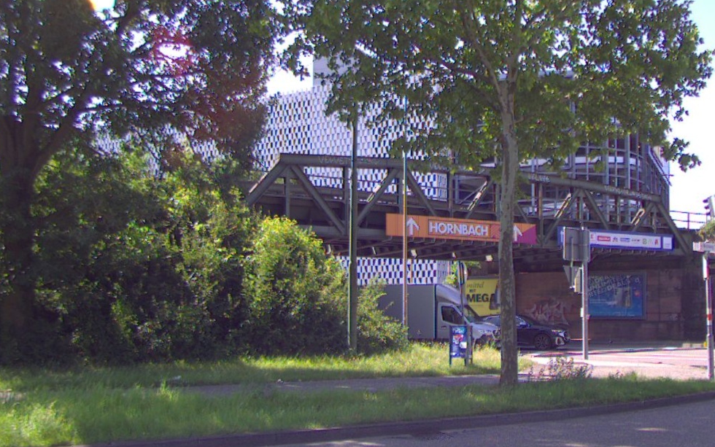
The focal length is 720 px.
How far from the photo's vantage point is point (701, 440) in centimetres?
837

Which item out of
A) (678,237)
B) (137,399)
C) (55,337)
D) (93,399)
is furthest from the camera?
(678,237)

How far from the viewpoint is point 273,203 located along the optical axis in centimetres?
3319

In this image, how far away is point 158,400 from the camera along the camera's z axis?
10316mm

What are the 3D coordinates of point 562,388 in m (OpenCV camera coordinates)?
(3.58, 2.75, 12.19)

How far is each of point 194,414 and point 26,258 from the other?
1049cm

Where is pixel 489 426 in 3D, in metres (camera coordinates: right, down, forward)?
(1.89, 2.78, 10.01)

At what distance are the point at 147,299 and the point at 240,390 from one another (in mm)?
10363

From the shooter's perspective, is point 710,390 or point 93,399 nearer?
point 93,399

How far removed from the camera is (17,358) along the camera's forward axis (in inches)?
730

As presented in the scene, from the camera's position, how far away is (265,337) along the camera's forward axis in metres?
21.5

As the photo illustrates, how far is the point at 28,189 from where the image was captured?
19.4 m

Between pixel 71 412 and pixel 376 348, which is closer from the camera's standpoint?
pixel 71 412

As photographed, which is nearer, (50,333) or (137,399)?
(137,399)

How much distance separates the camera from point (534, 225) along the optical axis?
128 feet

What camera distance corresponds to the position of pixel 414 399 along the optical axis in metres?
11.7

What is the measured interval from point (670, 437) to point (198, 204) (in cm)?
1974

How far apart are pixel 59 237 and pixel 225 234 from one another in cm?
745

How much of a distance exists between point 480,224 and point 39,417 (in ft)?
98.7

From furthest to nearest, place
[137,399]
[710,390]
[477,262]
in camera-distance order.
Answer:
[477,262]
[710,390]
[137,399]

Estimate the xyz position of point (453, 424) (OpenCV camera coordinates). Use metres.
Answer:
(1.40, 2.81, 10.22)

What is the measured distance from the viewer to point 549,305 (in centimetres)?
4675

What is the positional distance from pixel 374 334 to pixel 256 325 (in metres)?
4.16
